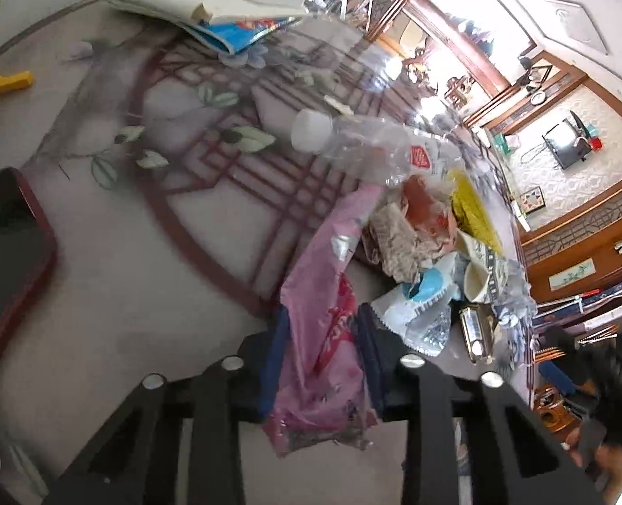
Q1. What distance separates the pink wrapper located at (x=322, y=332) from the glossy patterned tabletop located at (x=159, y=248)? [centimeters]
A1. 9.1 centimeters.

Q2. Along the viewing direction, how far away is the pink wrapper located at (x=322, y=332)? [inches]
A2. 4.3 inches.

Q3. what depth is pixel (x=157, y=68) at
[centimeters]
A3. 16.1 centimeters.

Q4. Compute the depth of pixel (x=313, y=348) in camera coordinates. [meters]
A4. 0.106 meters.

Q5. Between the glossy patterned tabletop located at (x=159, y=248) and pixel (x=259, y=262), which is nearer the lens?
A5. The glossy patterned tabletop located at (x=159, y=248).

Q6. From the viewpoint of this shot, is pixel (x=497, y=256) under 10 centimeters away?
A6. No.

